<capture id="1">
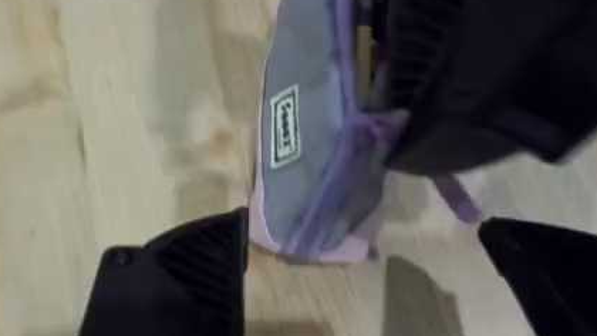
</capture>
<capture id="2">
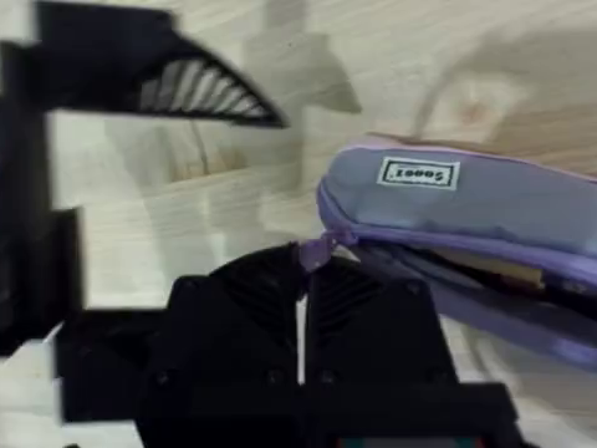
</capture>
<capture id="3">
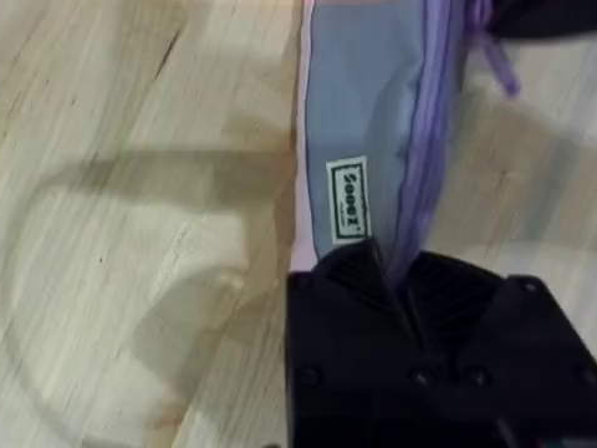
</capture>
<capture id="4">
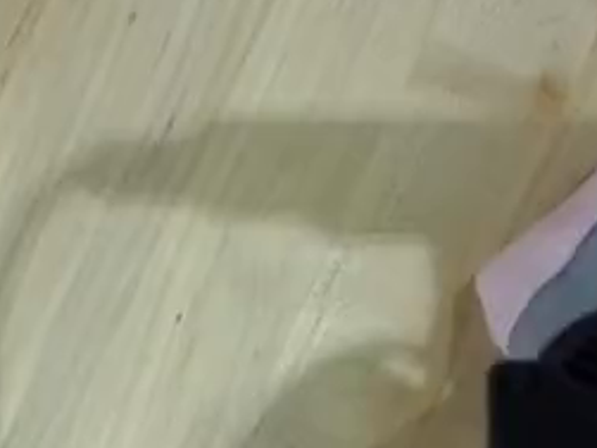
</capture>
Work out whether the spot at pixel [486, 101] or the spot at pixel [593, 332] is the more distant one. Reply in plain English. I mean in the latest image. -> It would be the spot at pixel [486, 101].
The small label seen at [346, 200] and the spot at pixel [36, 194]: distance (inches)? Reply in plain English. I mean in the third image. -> About 6.6 in, straight-line.
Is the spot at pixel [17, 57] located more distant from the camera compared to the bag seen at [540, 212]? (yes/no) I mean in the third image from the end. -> No
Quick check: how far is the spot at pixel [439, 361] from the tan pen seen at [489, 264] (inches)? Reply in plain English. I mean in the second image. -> They're about 4.7 in apart.
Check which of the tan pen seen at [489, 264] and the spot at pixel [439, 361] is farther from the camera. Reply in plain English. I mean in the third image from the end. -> I'd go with the tan pen seen at [489, 264].
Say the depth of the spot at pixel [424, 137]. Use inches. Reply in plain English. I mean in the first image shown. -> Around 6.2 in.
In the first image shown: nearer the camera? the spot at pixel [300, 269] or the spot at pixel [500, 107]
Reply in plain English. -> The spot at pixel [500, 107] is closer to the camera.
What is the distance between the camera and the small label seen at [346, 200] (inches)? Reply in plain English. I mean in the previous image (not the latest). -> Maybe 8.0 in.
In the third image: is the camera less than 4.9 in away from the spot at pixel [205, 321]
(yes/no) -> No
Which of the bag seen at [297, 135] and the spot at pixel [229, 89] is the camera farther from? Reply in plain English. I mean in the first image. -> The spot at pixel [229, 89] is further.
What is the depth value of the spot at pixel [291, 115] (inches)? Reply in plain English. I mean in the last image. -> I'd estimate 10.4 in.
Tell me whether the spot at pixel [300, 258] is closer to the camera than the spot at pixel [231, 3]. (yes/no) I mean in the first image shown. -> Yes
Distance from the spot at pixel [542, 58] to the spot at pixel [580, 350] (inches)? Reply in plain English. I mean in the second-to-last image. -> ~9.3 in
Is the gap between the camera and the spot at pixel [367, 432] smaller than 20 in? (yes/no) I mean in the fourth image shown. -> Yes
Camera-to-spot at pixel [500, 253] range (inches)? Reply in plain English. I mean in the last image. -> 9.9 in or so.
